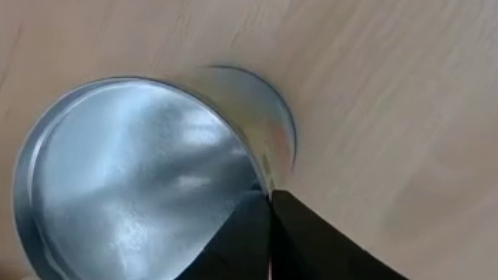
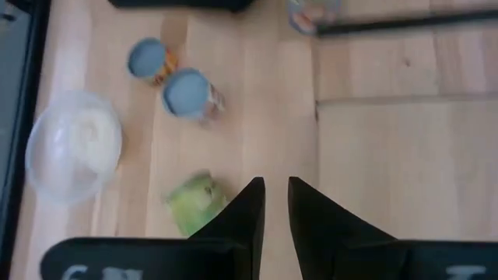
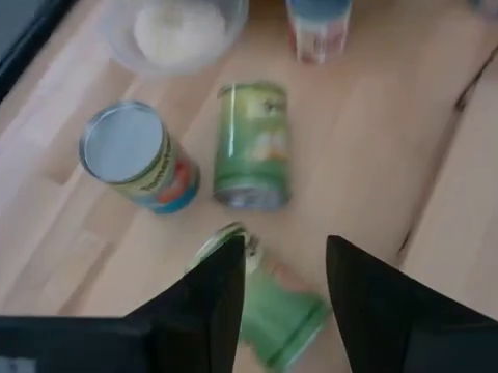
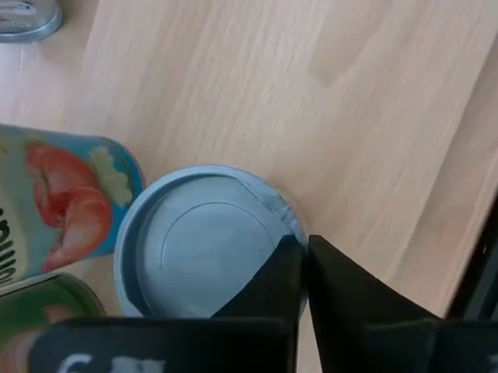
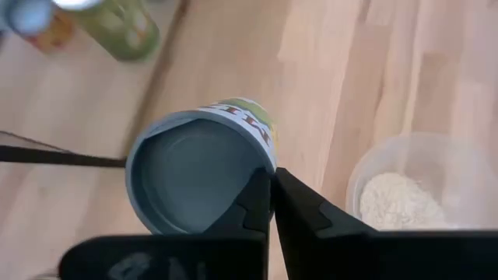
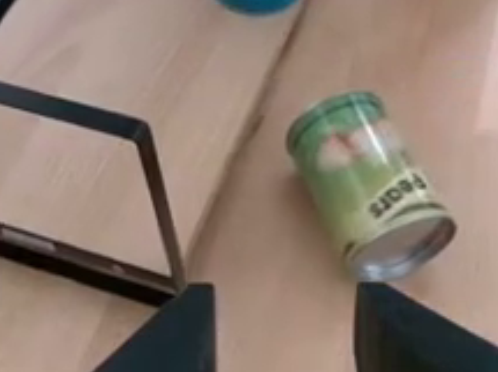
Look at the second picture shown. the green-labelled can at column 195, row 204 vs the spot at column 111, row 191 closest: the green-labelled can at column 195, row 204
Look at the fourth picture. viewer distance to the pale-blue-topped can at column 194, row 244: 118 mm
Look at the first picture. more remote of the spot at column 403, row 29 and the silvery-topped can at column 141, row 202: the spot at column 403, row 29
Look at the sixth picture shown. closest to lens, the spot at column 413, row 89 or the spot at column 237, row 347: the spot at column 237, row 347
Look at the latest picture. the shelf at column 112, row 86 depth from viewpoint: 493 mm
